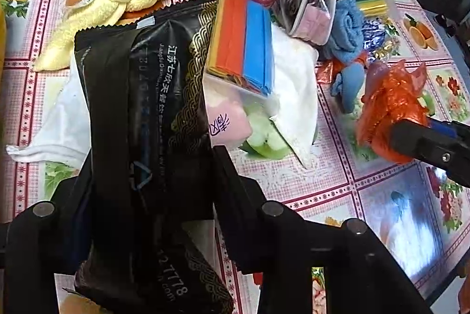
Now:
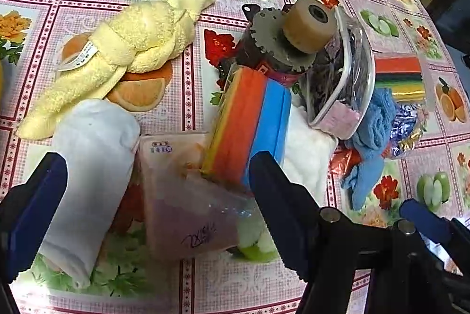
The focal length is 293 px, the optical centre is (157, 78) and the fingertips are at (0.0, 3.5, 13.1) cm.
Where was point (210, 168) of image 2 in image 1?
[214, 64]
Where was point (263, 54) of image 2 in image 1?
out of view
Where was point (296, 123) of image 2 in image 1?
[278, 36]
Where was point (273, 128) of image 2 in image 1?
[259, 37]
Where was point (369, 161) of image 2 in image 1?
[349, 66]
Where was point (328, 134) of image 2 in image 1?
[307, 41]
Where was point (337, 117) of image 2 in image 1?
[311, 19]
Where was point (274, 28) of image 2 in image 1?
out of view
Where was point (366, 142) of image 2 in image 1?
[341, 43]
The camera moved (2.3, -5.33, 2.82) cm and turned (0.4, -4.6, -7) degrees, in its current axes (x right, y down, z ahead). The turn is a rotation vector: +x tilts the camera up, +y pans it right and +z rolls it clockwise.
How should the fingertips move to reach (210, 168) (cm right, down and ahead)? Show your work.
Match in image 1: (214, 64)
Lens distortion: small
With the camera's turn undone = (214, 64) rotated by (-0.4, 4.6, 7) degrees = (240, 74)
Shift in y = 74 - 168 = -94 px
Pixels from centre = 74 - 78 = -4 px
Depth = (focal length × move down - pixels from centre × move ahead) / shift = (293 × (-5.33) - (-4) × 2.82) / (-94) = (-1561.69 - (-11.28)) / (-94) = -1550.41 / (-94) = 16.5 cm
Right of the camera ≈ 3.2 cm
Down from the camera ≈ 5.3 cm
From the fingertips = (right, down, depth) - fingertips = (3.2, 5.3, 16.5) - (0.0, 3.5, 13.1) = (3.2, 1.8, 3.4) cm
Between the fingers? no
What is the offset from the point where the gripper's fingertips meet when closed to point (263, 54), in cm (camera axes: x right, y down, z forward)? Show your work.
Match in image 1: out of view, so can't triangulate
Depth by eye ≈ 18.8 cm
Right of the camera ≈ 7.2 cm
Down from the camera ≈ -1.6 cm
From the fingertips = (right, down, depth) - fingertips = (7.2, -1.6, 18.8) - (0.0, 3.5, 13.1) = (7.2, -5.1, 5.7) cm
Between the fingers? no
